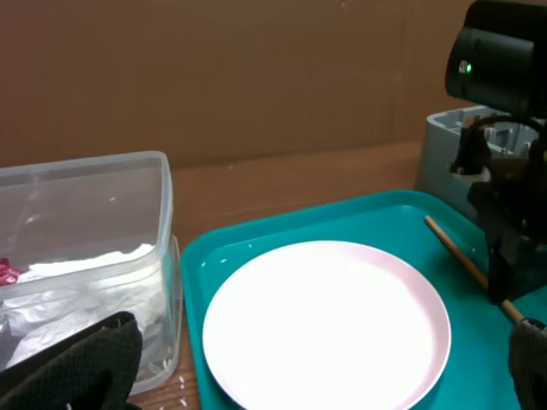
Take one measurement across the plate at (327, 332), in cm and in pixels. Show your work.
Actual span ≈ 18.4 cm
Edge pixels: (203, 326), (448, 324)
Span in the image = √((448 − 203)² + (326 − 324)²) = 245 px
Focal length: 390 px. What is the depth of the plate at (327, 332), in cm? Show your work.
Depth = focal length × actual span ÷ span in the image = 390 × 18.4 ÷ 245 = 29.3 cm
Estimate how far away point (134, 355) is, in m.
0.093
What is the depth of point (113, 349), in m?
0.083
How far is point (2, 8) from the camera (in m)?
0.439
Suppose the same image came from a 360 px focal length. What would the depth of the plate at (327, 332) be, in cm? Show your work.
Depth = focal length × actual span ÷ span in the image = 360 × 18.4 ÷ 245 = 27.0 cm
